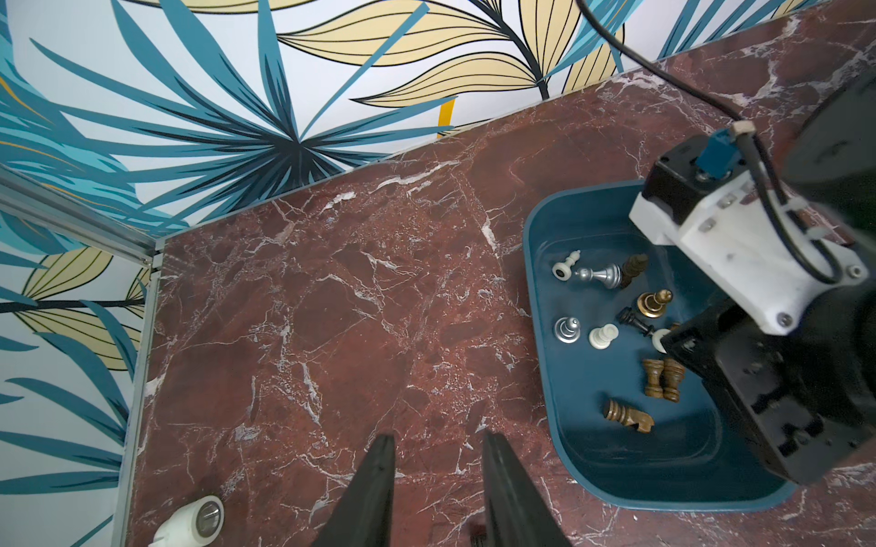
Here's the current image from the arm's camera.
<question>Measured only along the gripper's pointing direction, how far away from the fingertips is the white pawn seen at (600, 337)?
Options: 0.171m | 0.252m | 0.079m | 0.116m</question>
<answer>0.171m</answer>
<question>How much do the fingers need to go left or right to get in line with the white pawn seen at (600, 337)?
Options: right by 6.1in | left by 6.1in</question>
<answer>right by 6.1in</answer>
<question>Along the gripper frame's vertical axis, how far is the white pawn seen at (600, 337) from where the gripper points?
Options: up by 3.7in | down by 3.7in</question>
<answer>down by 3.7in</answer>
